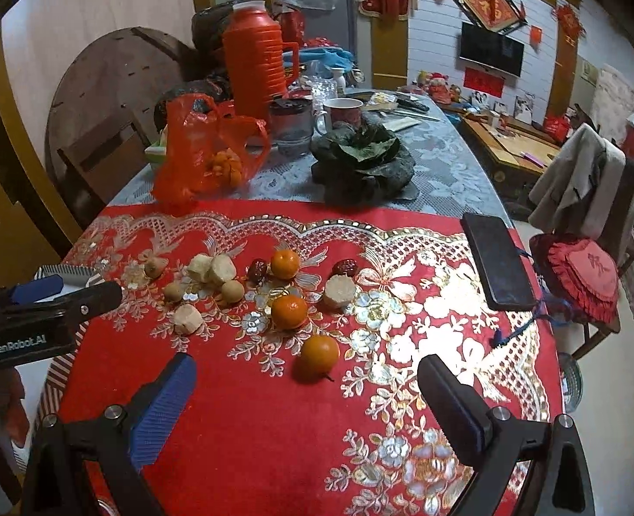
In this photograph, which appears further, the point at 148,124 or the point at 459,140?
the point at 148,124

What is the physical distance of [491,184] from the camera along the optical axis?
0.434 meters

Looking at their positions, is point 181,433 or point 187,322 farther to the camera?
point 187,322

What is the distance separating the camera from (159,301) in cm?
28.7

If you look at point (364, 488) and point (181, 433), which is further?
point (181, 433)

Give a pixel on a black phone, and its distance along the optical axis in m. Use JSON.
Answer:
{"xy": [500, 261], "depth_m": 0.288}

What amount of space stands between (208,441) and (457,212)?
44.2 centimetres

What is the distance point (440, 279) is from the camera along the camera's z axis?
0.288 m

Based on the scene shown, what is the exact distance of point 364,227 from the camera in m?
0.351

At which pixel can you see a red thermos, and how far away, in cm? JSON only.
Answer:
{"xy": [255, 61], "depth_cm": 42.0}

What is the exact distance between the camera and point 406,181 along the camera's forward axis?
38.2 centimetres

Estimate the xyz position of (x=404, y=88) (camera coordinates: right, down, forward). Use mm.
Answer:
(872, -1689, 2159)

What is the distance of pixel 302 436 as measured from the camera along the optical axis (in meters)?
0.187

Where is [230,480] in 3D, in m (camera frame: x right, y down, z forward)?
(-0.071, 0.186, 0.157)

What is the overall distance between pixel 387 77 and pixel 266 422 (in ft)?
9.736

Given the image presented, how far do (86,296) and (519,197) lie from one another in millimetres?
1912

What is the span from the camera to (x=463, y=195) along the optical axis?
0.407 m

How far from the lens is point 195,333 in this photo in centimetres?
25.7

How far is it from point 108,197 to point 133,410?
98.4 centimetres
